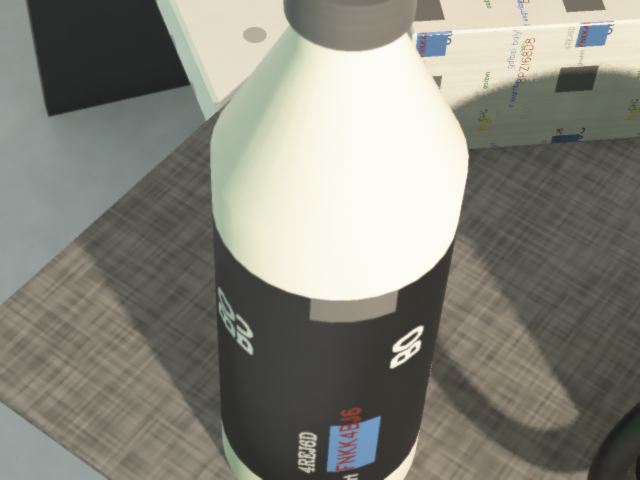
Please estimate how far the spot at pixel (300,362) lies from the spot at pixel (430,52). (Unit: meters) Return JSON.
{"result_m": 0.169}
Which is nearer to the camera, would you say: the spot at pixel (430,52) or the spot at pixel (300,362)? Return JSON.
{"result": "spot at pixel (300,362)"}
Find the real distance, not the image one, between the spot at pixel (614,9) and the spot at pixel (55,227). (Unit: meters) Return JSON.
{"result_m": 0.869}
Say whether the spot at pixel (264,358) sits closer to the lens than the spot at pixel (614,9) does. Return JSON.
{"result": true}
Seen from the camera, which is farther off, the spot at pixel (55,227) or the spot at pixel (456,257)? Return JSON.
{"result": "spot at pixel (55,227)"}
If you stretched a string from the spot at pixel (264,358) straight to the spot at pixel (456,19), how long would it be (meters)? Return JSON.
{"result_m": 0.176}
Camera-to-spot at pixel (456,19) range (meters)? Return JSON.
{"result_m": 0.478}
